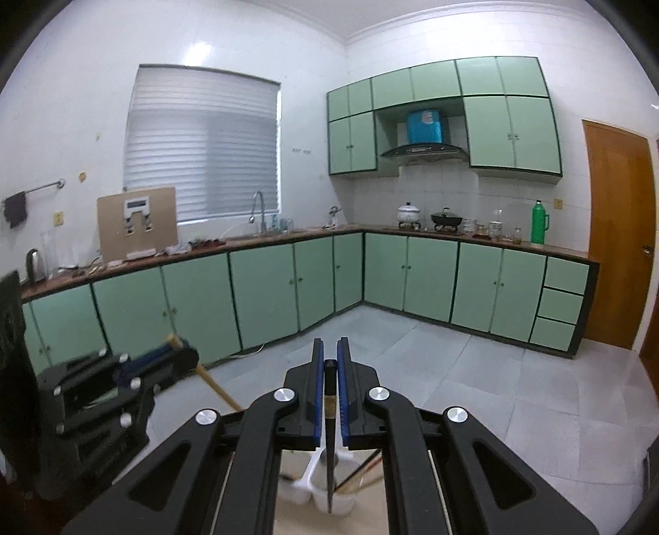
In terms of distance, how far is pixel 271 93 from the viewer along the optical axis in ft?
6.46

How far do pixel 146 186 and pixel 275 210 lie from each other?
1228mm

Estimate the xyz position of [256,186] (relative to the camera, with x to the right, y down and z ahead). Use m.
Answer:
(-0.650, -0.838, 2.118)

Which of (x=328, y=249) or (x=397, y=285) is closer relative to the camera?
(x=328, y=249)

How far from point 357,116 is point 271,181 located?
3.813 ft

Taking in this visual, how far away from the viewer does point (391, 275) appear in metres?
2.34

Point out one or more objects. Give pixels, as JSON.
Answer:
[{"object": "dark chopstick", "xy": [329, 435]}]

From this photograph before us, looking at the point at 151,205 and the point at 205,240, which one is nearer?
the point at 151,205

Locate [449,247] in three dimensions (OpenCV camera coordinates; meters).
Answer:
(0.970, -0.261, 1.867)

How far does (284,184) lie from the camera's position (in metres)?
2.34

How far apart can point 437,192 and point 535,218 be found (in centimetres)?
114.4

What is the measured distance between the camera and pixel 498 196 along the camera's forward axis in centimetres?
190.1

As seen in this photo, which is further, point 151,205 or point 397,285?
point 397,285

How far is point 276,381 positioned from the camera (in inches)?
56.31

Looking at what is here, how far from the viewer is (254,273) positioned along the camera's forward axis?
5.353 feet

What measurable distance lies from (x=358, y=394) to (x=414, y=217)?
2.41m

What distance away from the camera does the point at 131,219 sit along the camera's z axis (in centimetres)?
115.1

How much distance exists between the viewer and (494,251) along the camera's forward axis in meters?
1.60
